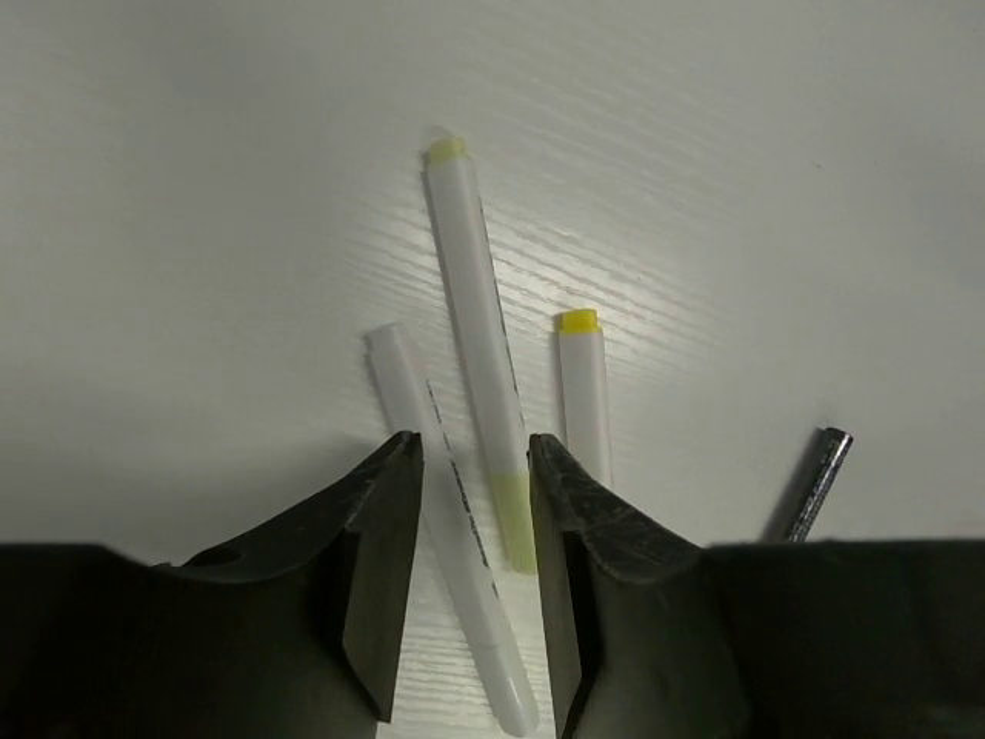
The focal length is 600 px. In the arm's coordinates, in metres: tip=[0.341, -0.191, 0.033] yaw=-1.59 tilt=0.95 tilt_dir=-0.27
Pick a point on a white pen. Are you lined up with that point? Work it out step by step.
White pen: pixel (402, 384)
Where the gripper would land if lowered vertically: (448, 436)
Gap right in the picture ~ -0.013 m
Gap up in the picture ~ 0.015 m
Picture right, in the arm's axes = (cos(yaw), sin(yaw)) = (cos(-1.59), sin(-1.59)) = (-0.019, -1.000)
Picture up, in the arm's axes = (-sin(yaw), cos(yaw)) = (1.000, -0.019)
Move = gap right * picture right + gap up * picture up = -0.013 * (-0.019, -1.000) + 0.015 * (1.000, -0.019) = (0.015, 0.013) m
Goal = tip + move = (0.341, -0.191) + (0.015, 0.013) = (0.356, -0.178) m
Distance to move = sqrt(0.015**2 + 0.013**2) = 0.01985 m
Lined up (within 0.02 m)? 0.01985 < 0.02, so yes
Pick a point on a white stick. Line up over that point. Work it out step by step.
White stick: pixel (579, 334)
Where the gripper would land if lowered vertically: (448, 436)
Gap right in the picture ~ 0.039 m
Gap up in the picture ~ 0.029 m
Picture right, in the arm's axes = (cos(yaw), sin(yaw)) = (cos(-1.59), sin(-1.59)) = (-0.019, -1.000)
Picture up, in the arm's axes = (-sin(yaw), cos(yaw)) = (1.000, -0.019)
Move = gap right * picture right + gap up * picture up = 0.039 * (-0.019, -1.000) + 0.029 * (1.000, -0.019) = (0.028, -0.040) m
Goal = tip + move = (0.341, -0.191) + (0.028, -0.040) = (0.369, -0.231) m
Distance to move = sqrt(0.028**2 + (-0.040)**2) = 0.049 m
Lined up before the move (within 0.02 m)? 0.049 >= 0.02, so no
